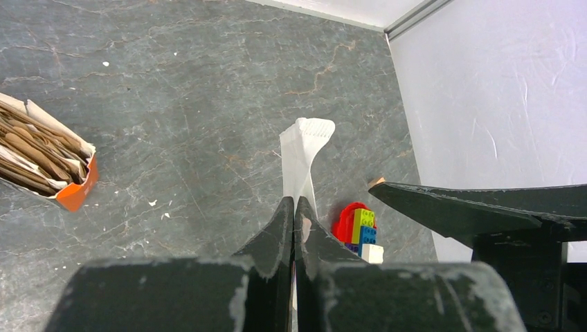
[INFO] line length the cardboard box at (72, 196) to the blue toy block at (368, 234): 43 centimeters
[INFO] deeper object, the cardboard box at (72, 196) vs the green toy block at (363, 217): The green toy block
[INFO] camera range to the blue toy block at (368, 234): 53 centimeters
